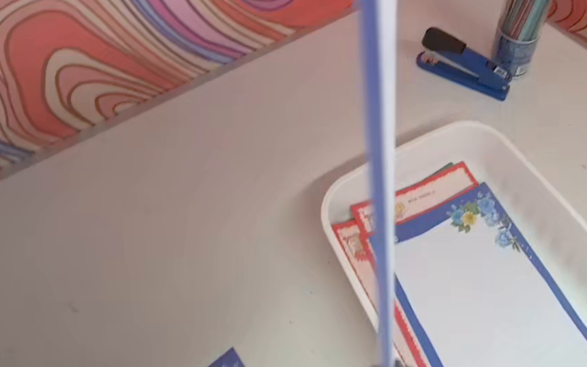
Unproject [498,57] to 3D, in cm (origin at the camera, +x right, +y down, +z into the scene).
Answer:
(32.3, -18.4, 65.5)

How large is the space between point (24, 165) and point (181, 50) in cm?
24.6

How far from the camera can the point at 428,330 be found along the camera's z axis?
47.6cm

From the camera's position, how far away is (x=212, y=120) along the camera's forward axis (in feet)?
2.229

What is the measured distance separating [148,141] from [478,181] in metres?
0.446

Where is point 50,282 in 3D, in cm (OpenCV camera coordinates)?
(-25.2, 9.6, 57.1)

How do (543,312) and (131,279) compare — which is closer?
(543,312)

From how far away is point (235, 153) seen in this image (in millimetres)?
642

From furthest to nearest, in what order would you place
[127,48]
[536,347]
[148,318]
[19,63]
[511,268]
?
[127,48] > [19,63] > [148,318] > [511,268] > [536,347]

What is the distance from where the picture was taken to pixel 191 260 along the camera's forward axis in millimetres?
564

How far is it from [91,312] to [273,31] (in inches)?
18.74

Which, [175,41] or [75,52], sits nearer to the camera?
[75,52]

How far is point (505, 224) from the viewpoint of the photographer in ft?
1.721

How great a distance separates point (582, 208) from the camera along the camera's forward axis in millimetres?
530

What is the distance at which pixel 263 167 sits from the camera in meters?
0.626

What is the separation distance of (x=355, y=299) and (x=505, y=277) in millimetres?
171

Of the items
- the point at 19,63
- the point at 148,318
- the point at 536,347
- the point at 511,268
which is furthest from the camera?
the point at 19,63

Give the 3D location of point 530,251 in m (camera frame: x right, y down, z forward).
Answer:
(0.280, 0.076, 0.503)

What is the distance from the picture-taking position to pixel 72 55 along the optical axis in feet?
2.114

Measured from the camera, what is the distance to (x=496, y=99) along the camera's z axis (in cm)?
64.4

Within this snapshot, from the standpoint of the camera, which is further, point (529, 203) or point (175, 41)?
point (175, 41)

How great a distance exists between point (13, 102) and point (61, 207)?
14.1 centimetres
